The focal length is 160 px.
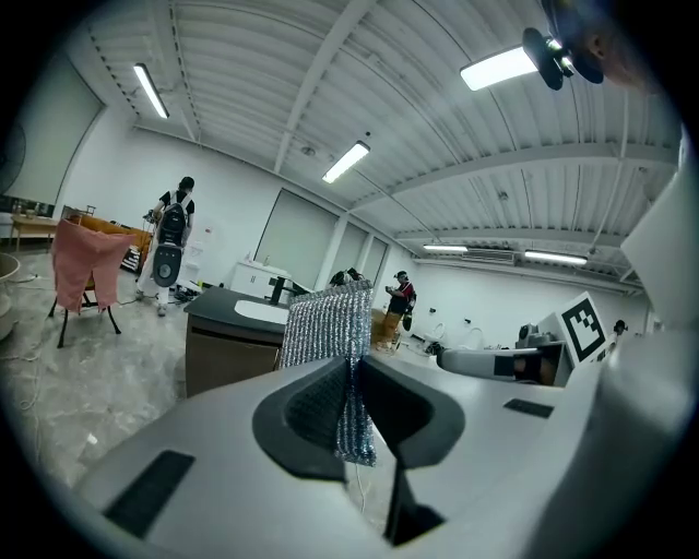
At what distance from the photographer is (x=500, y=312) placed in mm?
3158

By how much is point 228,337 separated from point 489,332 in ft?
15.870

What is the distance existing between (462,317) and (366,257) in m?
3.115

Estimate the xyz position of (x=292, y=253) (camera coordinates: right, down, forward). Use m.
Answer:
(-1.332, -0.562, 3.591)

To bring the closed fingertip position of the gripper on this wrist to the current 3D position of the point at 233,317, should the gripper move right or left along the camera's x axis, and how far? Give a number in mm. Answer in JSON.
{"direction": "left", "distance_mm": 498}

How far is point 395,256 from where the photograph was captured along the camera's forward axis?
4993 millimetres

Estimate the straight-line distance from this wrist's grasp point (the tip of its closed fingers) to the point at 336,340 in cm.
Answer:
2.1

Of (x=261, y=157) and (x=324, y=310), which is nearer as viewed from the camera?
(x=324, y=310)

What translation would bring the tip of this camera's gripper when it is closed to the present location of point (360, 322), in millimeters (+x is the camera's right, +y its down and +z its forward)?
(-1, -21, 11)

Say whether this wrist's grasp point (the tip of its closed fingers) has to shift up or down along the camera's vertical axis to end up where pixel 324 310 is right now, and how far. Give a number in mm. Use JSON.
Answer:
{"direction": "up", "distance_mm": 29}

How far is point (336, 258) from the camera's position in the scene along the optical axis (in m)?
4.190

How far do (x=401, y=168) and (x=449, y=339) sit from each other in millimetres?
4216

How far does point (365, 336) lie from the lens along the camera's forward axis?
11.7 centimetres

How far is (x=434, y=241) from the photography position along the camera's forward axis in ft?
12.770

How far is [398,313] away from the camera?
3.049 meters

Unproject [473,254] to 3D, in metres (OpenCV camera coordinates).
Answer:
(3.101, -0.603, 3.613)

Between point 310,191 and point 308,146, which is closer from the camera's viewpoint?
point 308,146

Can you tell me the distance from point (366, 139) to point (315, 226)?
233.9cm

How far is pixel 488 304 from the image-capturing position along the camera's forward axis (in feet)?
11.336

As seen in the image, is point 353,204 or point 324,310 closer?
point 324,310

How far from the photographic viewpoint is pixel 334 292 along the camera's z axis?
5.11 inches

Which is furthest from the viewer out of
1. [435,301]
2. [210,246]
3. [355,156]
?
[435,301]

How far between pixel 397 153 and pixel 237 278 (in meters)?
3.209

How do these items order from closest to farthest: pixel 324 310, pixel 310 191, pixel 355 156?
pixel 324 310 → pixel 355 156 → pixel 310 191

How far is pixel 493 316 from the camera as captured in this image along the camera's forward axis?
328.9 cm

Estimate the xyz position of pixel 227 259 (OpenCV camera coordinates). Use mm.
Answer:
(-2408, -379, 2780)
